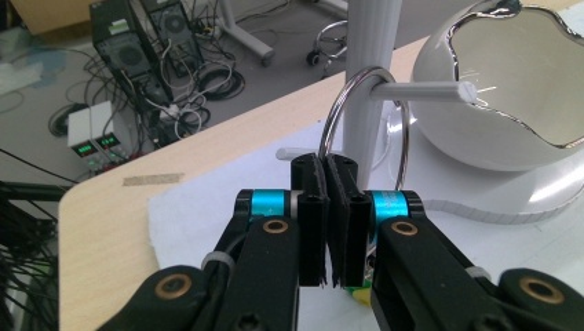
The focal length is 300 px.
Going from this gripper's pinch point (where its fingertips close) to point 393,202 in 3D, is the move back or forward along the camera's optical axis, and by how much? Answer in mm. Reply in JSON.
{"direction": "back", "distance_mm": 31}

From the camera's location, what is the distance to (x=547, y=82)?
0.24m

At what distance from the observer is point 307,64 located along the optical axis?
151.3 cm

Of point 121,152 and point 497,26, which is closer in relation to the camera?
point 497,26

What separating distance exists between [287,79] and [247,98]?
223 millimetres

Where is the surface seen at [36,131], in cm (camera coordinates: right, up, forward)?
(-130.0, 17.2, 150.7)

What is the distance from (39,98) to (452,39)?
2.15 metres

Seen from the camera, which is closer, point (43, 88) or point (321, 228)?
point (321, 228)

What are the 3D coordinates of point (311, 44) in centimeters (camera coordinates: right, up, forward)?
(10.7, 65.5, 162.0)

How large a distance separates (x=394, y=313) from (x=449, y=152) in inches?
7.83

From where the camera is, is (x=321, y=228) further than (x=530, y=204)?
No

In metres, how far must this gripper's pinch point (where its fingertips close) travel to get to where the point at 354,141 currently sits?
0.07

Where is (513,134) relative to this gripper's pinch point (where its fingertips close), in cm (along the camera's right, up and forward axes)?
(13.1, 2.7, 7.6)

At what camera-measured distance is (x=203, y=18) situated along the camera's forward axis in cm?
181.4

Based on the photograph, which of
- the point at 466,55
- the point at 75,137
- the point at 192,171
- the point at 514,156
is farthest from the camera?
the point at 75,137

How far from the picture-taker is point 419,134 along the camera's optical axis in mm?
280

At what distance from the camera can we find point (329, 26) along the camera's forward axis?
61.73 inches

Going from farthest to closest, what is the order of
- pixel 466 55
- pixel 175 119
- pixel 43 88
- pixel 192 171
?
pixel 43 88 > pixel 175 119 > pixel 192 171 > pixel 466 55

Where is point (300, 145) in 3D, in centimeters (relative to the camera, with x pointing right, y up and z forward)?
(0.9, 2.0, 30.5)

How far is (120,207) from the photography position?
29.6 centimetres

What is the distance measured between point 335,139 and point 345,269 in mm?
228

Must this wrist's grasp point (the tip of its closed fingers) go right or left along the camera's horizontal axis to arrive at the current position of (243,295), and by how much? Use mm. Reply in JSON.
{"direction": "left", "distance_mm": 18}

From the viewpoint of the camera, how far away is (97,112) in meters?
1.18

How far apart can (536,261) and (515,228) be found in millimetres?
26

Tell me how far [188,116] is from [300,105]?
1102 mm

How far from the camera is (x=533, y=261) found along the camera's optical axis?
8.48 inches

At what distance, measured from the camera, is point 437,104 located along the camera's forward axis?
21.0cm
